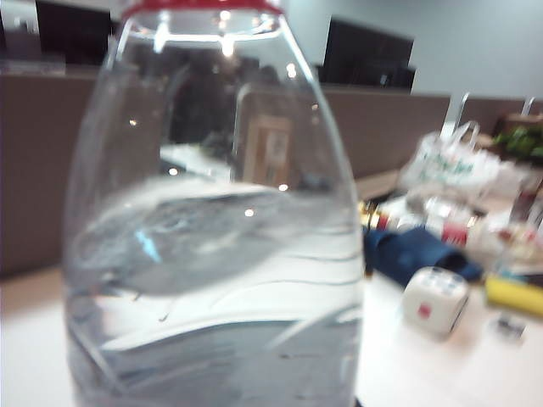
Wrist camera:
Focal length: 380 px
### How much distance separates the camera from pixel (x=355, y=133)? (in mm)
1136mm

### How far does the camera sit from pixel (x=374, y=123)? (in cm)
118.8cm

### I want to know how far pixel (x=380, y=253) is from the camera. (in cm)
77.6cm

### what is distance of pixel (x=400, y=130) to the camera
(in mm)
1321mm

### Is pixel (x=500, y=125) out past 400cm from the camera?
No

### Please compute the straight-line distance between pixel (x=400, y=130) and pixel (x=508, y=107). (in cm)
110.8cm

